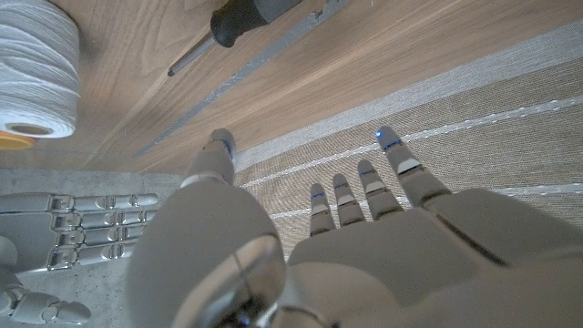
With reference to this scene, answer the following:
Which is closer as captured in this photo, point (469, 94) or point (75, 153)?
point (469, 94)

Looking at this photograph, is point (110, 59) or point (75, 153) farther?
point (75, 153)

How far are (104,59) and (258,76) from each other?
18.7 centimetres

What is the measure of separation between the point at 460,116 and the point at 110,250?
1.807 feet

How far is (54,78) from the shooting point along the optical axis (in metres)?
0.166

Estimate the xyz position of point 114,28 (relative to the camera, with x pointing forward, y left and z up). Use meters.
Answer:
(0.207, 0.182, 0.137)

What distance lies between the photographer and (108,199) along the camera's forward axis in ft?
0.862

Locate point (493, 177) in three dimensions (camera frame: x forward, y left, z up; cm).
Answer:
(31.1, -30.9, -0.5)

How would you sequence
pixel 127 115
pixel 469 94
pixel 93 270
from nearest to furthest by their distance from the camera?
1. pixel 469 94
2. pixel 127 115
3. pixel 93 270

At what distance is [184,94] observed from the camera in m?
0.334

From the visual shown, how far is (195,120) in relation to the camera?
17.07 inches

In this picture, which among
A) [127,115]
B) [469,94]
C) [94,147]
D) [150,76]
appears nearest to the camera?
[150,76]

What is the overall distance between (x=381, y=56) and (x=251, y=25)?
0.650ft

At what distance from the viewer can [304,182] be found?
20.18 inches

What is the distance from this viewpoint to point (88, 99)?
1.045 feet

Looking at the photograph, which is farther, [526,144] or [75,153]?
[75,153]

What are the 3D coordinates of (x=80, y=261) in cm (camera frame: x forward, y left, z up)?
(24.7, 26.0, -9.9)

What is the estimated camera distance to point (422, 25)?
246 mm

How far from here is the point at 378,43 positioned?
10.54 inches

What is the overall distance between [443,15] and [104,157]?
2.708ft

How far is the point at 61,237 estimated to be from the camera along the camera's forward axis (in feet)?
0.792

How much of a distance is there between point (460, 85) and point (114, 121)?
25.22 inches

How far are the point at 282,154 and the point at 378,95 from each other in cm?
27.3
